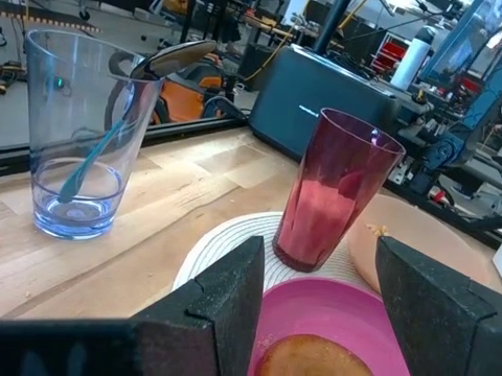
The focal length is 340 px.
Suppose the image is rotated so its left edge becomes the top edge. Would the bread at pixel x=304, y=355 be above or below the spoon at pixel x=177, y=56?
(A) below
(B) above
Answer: (A) below
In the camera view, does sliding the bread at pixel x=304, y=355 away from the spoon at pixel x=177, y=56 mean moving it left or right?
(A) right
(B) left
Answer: (A) right
